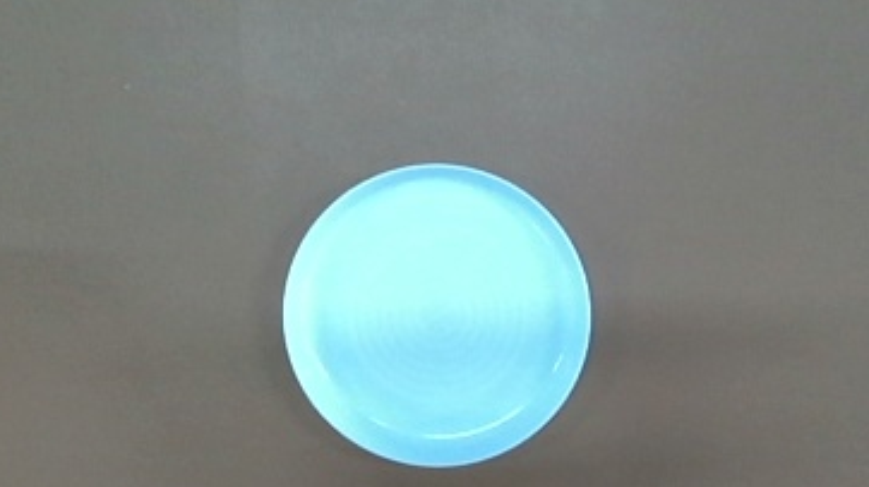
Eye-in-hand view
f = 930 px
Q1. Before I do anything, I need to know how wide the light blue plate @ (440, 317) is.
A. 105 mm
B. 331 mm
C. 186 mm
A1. C

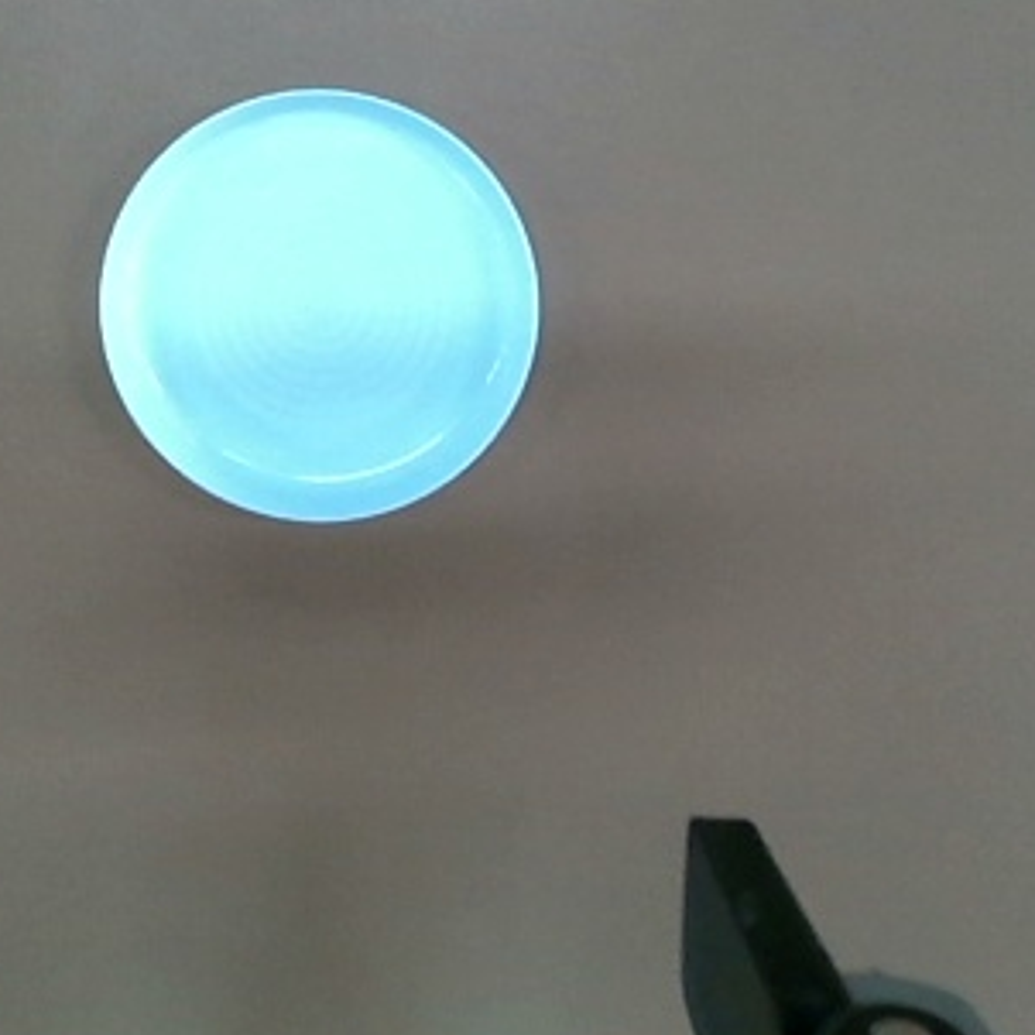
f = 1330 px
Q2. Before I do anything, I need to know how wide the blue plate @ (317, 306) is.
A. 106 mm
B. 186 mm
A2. B

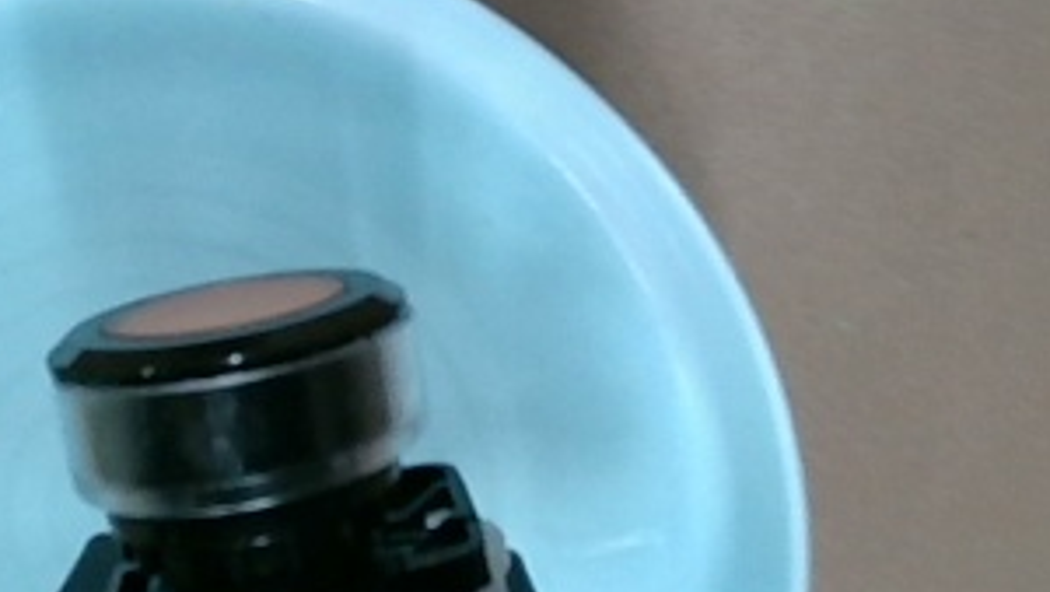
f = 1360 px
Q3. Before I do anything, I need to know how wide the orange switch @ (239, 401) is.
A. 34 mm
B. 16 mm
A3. A

